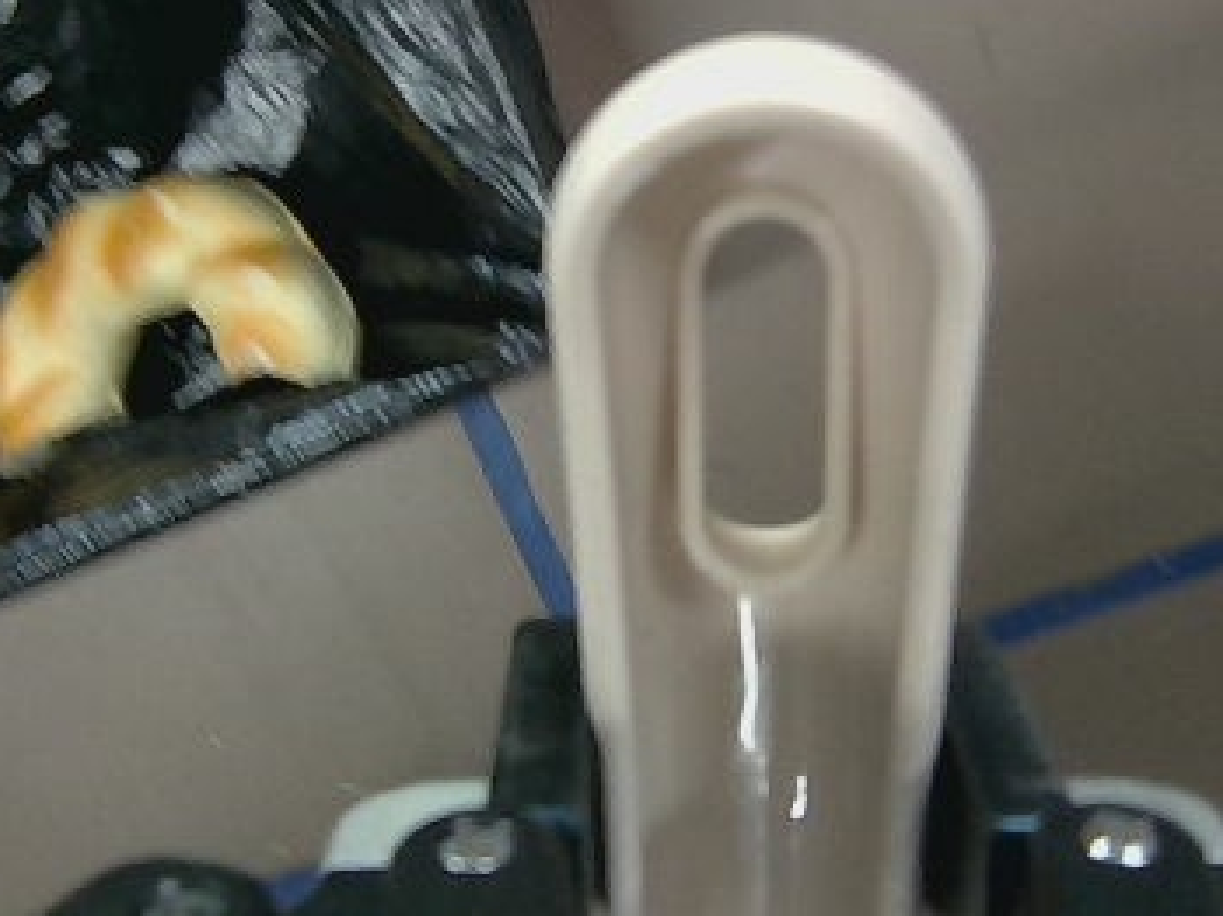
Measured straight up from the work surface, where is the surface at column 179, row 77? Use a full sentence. Relative to the work surface, the height of the surface at column 179, row 77 is 23 mm.
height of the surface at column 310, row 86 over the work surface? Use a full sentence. Relative to the work surface, the height of the surface at column 310, row 86 is 27 mm.
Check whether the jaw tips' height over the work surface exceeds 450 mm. No.
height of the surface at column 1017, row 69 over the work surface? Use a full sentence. Relative to the work surface, the height of the surface at column 1017, row 69 is 0 mm.
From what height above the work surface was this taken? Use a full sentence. The camera is 413 mm above the work surface.
